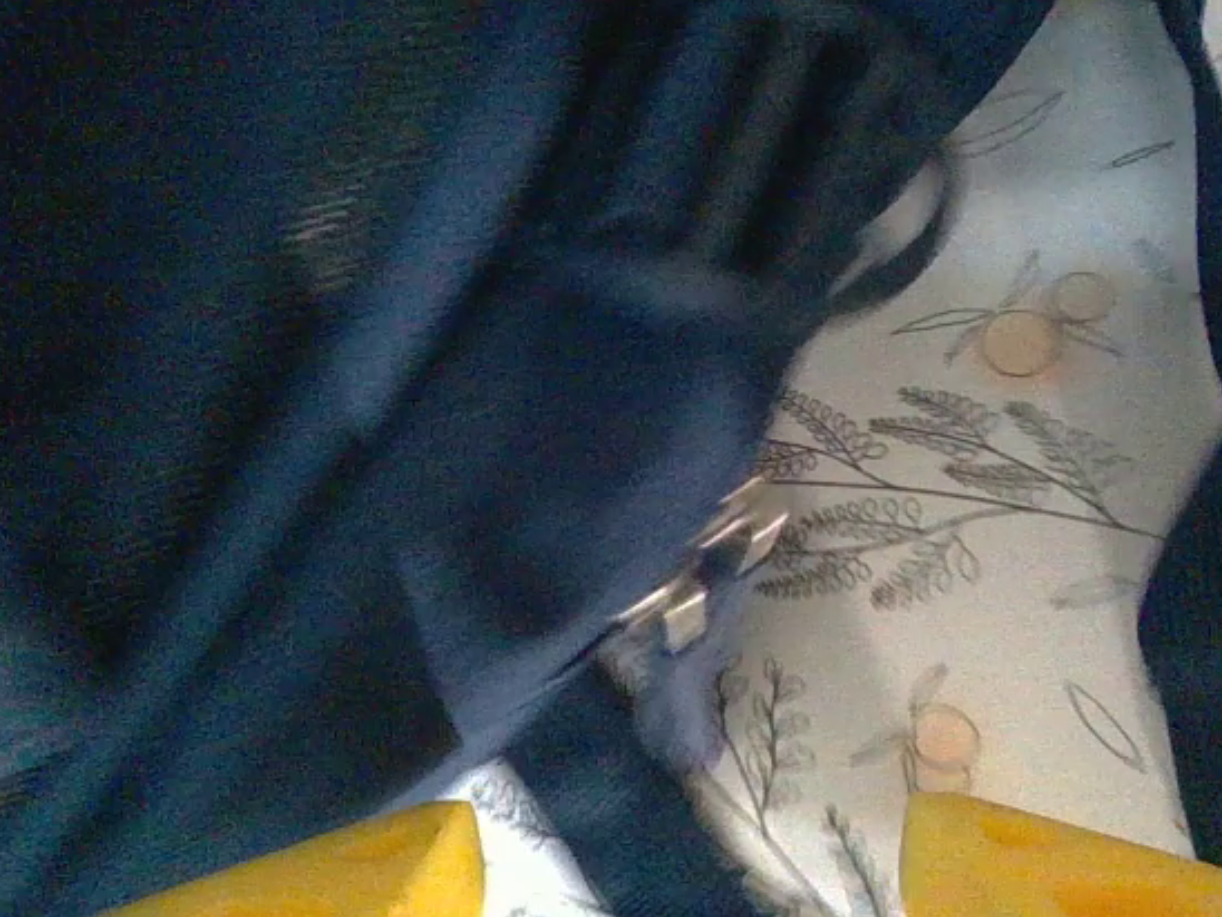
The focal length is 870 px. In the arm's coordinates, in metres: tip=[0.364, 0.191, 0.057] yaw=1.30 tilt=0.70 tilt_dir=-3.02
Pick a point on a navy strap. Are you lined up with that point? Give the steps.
Navy strap: pixel (643, 853)
Spot straight below the gripper: (776, 790)
Offset right in the picture ≈ -0.022 m
Offset up in the picture ≈ -0.010 m
Picture right, in the arm's axes = (cos(yaw), sin(yaw)) = (cos(1.30), sin(1.30)) = (0.267, 0.964)
Picture up, in the arm's axes = (-sin(yaw), cos(yaw)) = (-0.964, 0.267)
Move = offset right * picture right + offset up * picture up = -0.022 * (0.267, 0.964) + (-0.010) * (-0.964, 0.267) = (0.004, -0.024) m
Goal = tip + move = (0.364, 0.191) + (0.004, -0.024) = (0.368, 0.167) m
Length of the move = sqrt(0.004^2 + (-0.024)^2) = 0.024 m
Lined up (within 0.02 m)? 0.024 >= 0.02, so no
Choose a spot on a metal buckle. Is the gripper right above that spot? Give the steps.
Metal buckle: pixel (710, 561)
Spot straight below the gripper: (776, 790)
Offset right in the picture ≈ -0.009 m
Offset up in the picture ≈ 0.035 m
Picture right, in the arm's axes = (cos(yaw), sin(yaw)) = (cos(1.30), sin(1.30)) = (0.267, 0.964)
Picture up, in the arm's axes = (-sin(yaw), cos(yaw)) = (-0.964, 0.267)
Move = offset right * picture right + offset up * picture up = -0.009 * (0.267, 0.964) + 0.035 * (-0.964, 0.267) = (-0.036, 0.001) m
Goal = tip + move = (0.364, 0.191) + (-0.036, 0.001) = (0.328, 0.192) m
Length of the move = sqrt((-0.036)^2 + 0.001^2) = 0.036 m
Lined up (within 0.02 m)? 0.036 >= 0.02, so no
